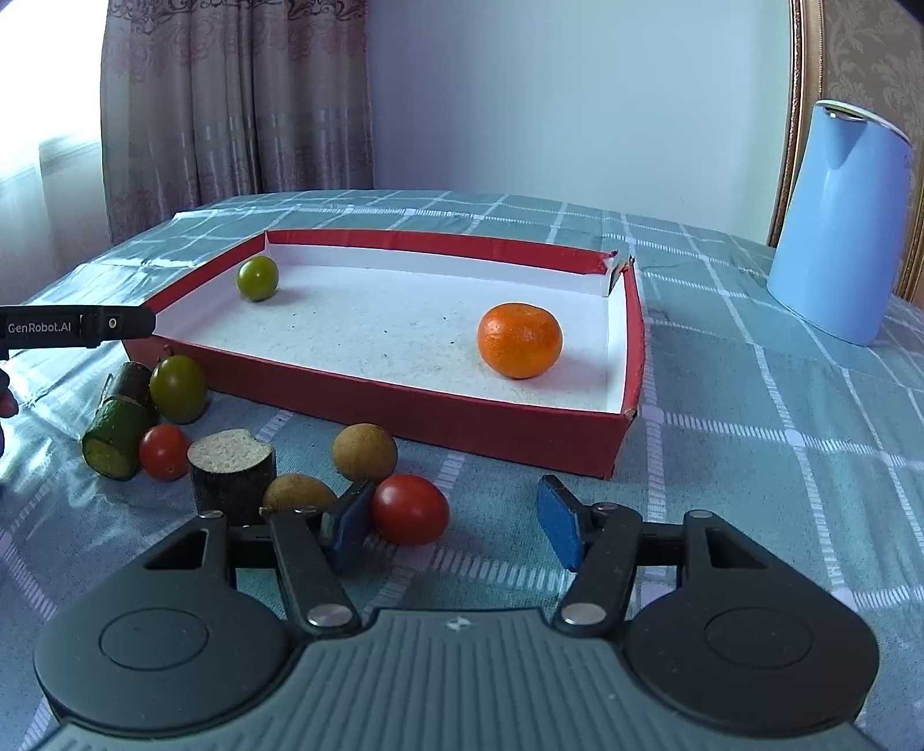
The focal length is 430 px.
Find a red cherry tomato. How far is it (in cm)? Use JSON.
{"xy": [410, 510], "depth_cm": 13.7}
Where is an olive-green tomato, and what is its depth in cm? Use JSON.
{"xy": [178, 389], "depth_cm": 18.7}
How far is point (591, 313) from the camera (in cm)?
28.9
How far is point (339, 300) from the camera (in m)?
0.31
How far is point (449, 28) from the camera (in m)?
0.93
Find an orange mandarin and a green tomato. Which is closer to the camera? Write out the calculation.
Orange mandarin: pixel (520, 339), depth ≈ 21.4 cm
Green tomato: pixel (257, 279), depth ≈ 30.0 cm
Depths: 21.4 < 30.0
Closer: orange mandarin
